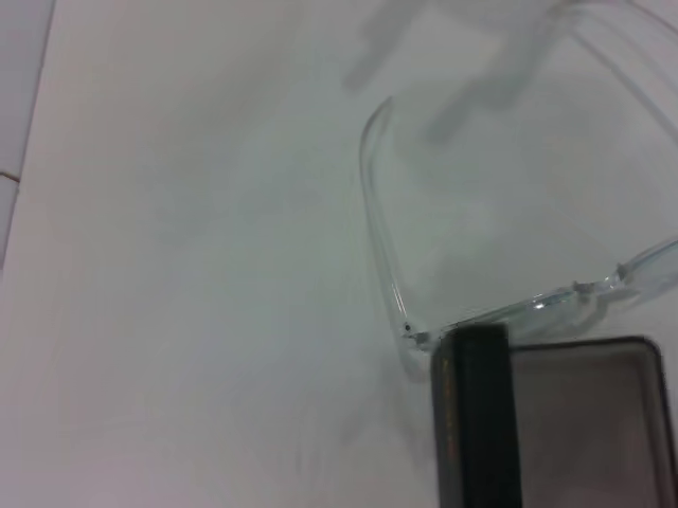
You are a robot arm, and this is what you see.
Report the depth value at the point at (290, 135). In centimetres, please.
~36.4cm

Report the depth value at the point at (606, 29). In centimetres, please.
~30.0cm

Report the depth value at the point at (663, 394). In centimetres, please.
~24.5cm

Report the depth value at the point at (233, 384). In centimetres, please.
~33.1cm

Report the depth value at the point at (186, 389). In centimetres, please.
~34.3cm

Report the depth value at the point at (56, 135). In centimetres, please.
~45.6cm

